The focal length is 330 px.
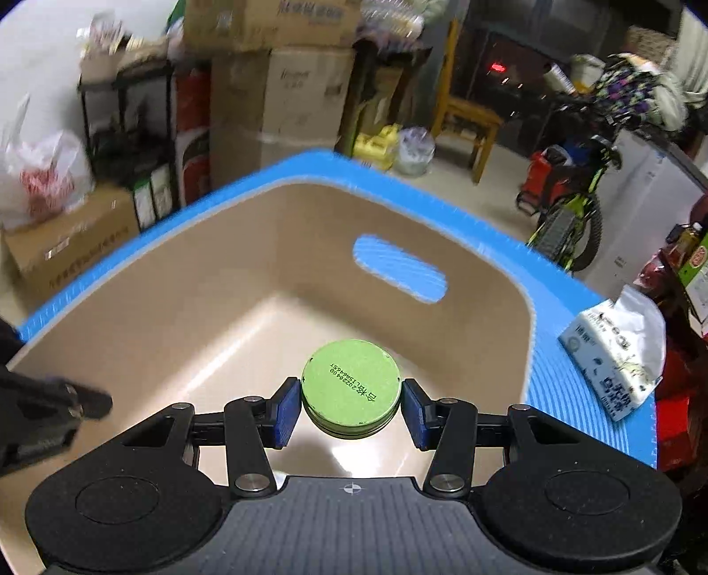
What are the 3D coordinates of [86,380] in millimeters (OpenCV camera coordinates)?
(-155, 40, 144)

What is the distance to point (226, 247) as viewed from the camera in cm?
21.7

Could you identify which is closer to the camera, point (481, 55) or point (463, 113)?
point (463, 113)

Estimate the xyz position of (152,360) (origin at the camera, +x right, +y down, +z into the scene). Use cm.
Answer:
(-13.7, 3.4, 19.7)

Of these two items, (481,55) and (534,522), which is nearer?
(534,522)

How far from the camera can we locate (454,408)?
0.302 feet

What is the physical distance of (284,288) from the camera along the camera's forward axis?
0.30 m

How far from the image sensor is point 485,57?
2.07m

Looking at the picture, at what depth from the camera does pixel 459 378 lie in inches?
10.08

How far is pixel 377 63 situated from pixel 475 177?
0.98 metres

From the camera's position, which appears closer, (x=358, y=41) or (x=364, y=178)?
(x=364, y=178)

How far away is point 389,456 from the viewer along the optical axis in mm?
231

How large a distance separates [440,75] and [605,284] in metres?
1.57

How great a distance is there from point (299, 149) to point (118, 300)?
94.9 centimetres

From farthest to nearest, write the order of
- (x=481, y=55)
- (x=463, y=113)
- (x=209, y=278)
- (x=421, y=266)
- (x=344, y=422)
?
(x=481, y=55)
(x=463, y=113)
(x=421, y=266)
(x=209, y=278)
(x=344, y=422)

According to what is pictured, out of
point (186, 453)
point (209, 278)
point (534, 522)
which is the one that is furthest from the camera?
point (209, 278)

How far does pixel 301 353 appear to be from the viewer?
0.911ft

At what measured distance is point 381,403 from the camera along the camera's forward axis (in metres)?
0.13

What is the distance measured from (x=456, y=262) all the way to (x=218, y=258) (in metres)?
0.17

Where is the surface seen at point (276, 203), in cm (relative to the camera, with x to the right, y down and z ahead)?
(-5.6, -8.1, 23.5)

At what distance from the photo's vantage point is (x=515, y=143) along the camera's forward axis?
2510mm

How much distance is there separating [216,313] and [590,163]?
2.980 ft

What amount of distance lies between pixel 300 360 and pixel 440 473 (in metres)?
0.22
